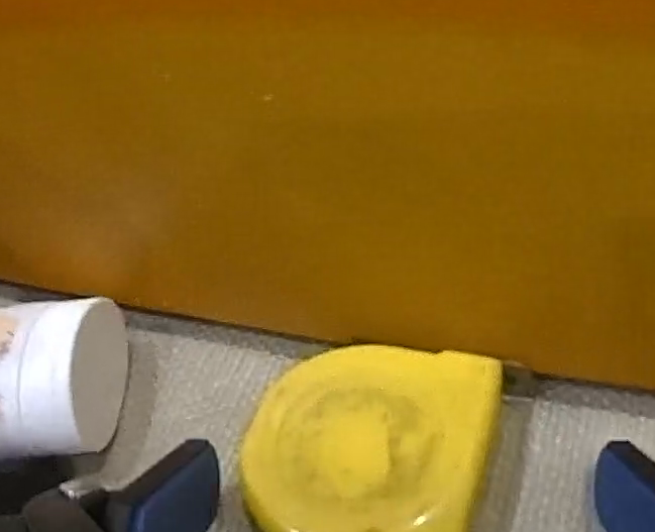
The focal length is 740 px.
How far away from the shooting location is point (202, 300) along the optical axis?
178 mm

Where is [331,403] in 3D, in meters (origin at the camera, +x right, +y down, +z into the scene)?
(0.001, 0.027, 0.148)

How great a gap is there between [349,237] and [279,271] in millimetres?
21

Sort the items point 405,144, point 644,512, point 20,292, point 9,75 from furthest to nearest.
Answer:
1. point 20,292
2. point 9,75
3. point 405,144
4. point 644,512

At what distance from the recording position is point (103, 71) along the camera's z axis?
5.58 inches

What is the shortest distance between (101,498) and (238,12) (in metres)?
0.08

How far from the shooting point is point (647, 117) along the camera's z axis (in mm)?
110

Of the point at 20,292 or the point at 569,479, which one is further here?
the point at 20,292

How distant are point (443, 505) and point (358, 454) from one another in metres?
0.02

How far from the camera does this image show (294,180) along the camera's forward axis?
5.66 inches

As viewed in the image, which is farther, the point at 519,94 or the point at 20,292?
the point at 20,292

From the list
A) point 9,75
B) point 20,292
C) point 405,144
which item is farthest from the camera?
point 20,292

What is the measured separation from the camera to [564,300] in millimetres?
140

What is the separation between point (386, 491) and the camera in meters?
0.14

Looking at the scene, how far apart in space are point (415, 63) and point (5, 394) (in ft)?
0.36

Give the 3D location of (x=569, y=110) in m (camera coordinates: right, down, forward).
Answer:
(0.038, -0.025, 0.114)

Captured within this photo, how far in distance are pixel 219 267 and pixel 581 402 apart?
0.280 feet

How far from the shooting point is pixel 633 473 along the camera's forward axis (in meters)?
0.11

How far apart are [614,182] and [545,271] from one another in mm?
24

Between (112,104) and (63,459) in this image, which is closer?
(112,104)

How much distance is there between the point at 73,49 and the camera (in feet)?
0.46

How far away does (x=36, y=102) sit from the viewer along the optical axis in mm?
154

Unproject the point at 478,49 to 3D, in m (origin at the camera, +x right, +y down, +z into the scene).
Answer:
(0.023, -0.034, 0.113)
